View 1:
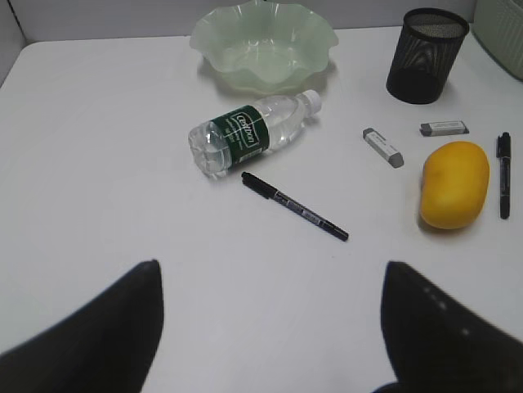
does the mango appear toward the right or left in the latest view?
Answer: right
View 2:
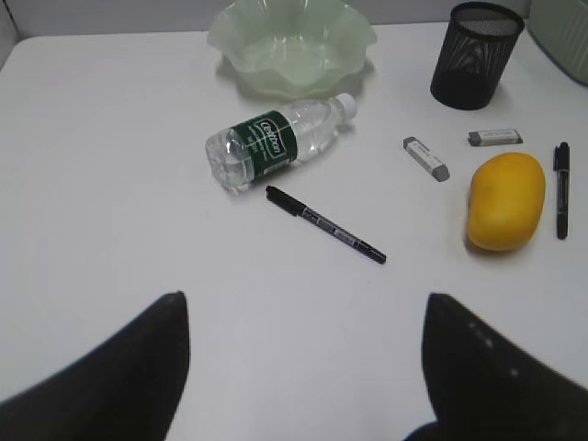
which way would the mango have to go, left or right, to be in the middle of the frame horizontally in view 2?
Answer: left
